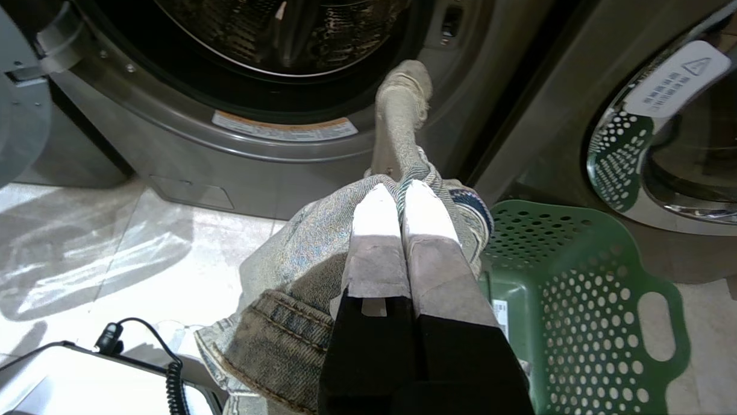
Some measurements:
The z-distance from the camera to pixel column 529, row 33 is 45.6 cm.
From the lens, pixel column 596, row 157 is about 55.6 cm away.
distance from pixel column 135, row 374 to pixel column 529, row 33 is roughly 71.8 cm
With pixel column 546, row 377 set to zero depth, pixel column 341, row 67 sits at -16.3 cm.
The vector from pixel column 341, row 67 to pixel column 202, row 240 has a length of 54.2 cm.
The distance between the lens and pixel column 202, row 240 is 93.3 cm.
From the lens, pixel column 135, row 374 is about 58.5 cm away.
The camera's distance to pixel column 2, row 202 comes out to 93.5 cm.
